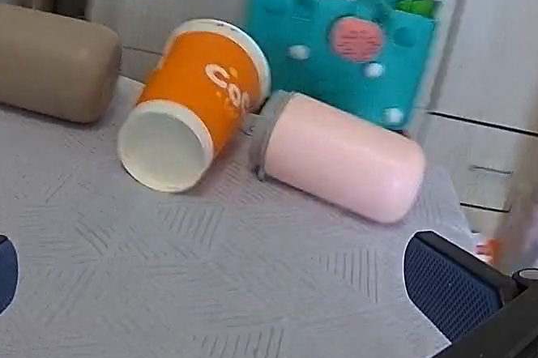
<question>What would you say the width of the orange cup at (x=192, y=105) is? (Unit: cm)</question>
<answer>About 7 cm across.</answer>
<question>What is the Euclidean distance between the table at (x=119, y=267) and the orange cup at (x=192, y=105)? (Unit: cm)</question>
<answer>Close to 12 cm.</answer>
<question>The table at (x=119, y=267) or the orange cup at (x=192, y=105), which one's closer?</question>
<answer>I'd say the table.</answer>
